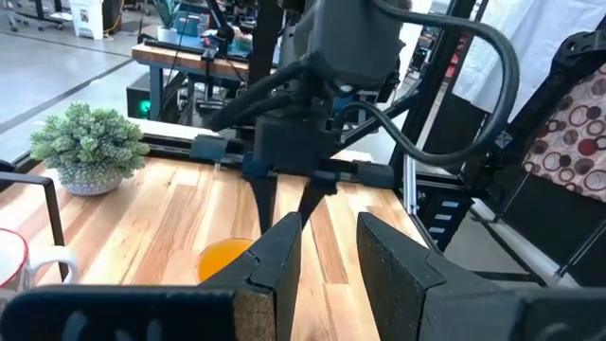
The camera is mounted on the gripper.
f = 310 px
Input: Checking: how far is the spot at pixel <51, 104> from my camera right now?
(A) 267 millimeters
(B) 1265 millimeters
(C) 582 millimeters
(D) 2752 millimeters
Output: (D) 2752 millimeters
Input: depth from camera for the spot at pixel <280, 326>
(A) 14 millimeters
(B) 7 millimeters
(C) 30 millimeters
(D) 63 millimeters
Output: (D) 63 millimeters
Input: quick check: the spot at pixel <79, 242> or the spot at pixel <380, 266> closer to cam?
(A) the spot at pixel <79, 242>
(B) the spot at pixel <380, 266>
Output: (B) the spot at pixel <380, 266>
Input: Work out how far the spot at pixel <536, 211> is from the camera's viewpoint.
(A) 4814 millimeters
(B) 2281 millimeters
(C) 3314 millimeters
(D) 6992 millimeters
Output: (B) 2281 millimeters
Input: Need the closer of the spot at pixel <401, 326> and the spot at pixel <274, 111> to the camera.
(A) the spot at pixel <274, 111>
(B) the spot at pixel <401, 326>
Output: (B) the spot at pixel <401, 326>
Input: Give the 3D distance separating the spot at pixel <401, 326> and the spot at pixel <380, 266>.
(A) 15 millimeters
(B) 50 millimeters
(C) 28 millimeters
Output: (A) 15 millimeters
